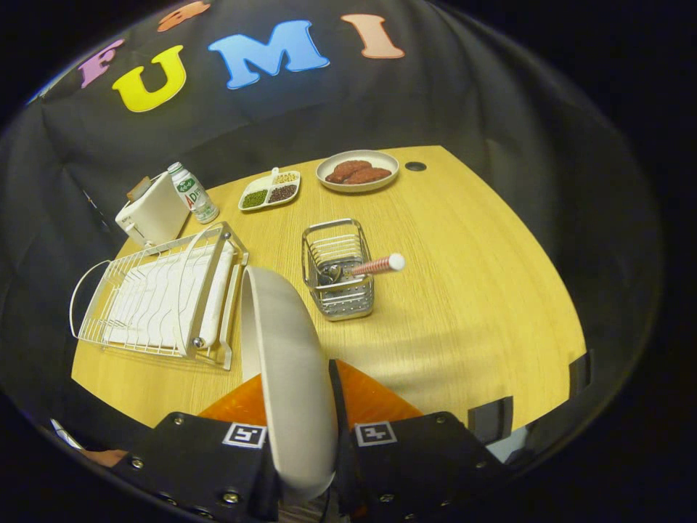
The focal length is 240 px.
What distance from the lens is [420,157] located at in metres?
0.605

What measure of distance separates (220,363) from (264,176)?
55.4 cm

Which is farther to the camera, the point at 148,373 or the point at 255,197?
the point at 255,197

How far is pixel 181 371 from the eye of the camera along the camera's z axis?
261mm

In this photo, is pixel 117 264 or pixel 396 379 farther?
pixel 117 264

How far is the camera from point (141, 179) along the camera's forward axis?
597 millimetres

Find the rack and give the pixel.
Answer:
(162, 298)

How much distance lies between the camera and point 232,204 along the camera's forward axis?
1.870ft

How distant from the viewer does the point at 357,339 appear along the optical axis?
0.279 metres

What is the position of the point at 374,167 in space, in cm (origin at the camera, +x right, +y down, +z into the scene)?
(7.0, -26.4, 54.2)

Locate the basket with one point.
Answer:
[340,290]

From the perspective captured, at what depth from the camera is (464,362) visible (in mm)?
236

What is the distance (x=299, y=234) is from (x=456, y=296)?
297mm

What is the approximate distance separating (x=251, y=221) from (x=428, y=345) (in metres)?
0.448

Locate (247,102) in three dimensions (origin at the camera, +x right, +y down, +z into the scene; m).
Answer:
(-0.294, -0.599, 0.543)

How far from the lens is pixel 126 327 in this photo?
0.998 ft

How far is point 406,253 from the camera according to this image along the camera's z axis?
1.210 ft

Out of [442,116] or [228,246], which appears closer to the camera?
[228,246]

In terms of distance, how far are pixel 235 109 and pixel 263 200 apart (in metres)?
0.436
